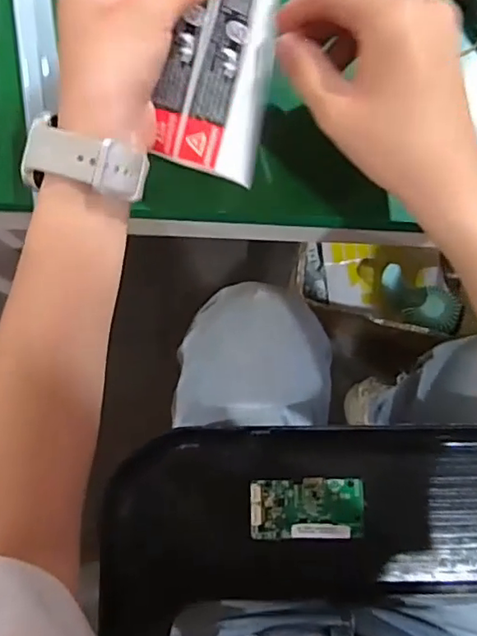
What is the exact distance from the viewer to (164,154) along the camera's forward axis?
31.3 cm

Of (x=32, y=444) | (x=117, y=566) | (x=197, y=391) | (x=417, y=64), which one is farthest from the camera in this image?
(x=197, y=391)

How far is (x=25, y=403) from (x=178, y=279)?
38.78 inches

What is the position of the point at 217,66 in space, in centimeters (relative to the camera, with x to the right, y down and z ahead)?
(-1.1, -13.4, 30.2)

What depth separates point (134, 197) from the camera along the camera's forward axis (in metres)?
0.285

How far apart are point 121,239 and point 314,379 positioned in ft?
0.926

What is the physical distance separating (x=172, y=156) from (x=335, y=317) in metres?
0.863

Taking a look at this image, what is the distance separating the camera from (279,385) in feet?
1.673

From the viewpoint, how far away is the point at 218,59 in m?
0.302

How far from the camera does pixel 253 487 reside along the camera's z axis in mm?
486

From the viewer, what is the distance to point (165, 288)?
1274 millimetres

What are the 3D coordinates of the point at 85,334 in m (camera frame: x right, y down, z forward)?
(-0.080, 0.008, 0.298)

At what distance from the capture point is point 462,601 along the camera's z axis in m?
0.487

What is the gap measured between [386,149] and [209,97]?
10.0cm

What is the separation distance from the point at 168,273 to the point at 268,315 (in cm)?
77.2

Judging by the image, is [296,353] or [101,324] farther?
[296,353]

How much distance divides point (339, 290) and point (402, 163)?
0.845 metres

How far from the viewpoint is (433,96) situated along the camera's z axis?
0.826ft

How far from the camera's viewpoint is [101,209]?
0.277 meters

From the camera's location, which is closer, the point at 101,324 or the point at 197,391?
the point at 101,324

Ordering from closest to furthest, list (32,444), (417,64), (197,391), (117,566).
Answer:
(417,64) < (32,444) < (117,566) < (197,391)

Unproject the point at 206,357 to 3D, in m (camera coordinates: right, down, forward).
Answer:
(-0.030, 0.036, 0.519)

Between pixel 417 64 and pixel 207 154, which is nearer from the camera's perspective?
pixel 417 64
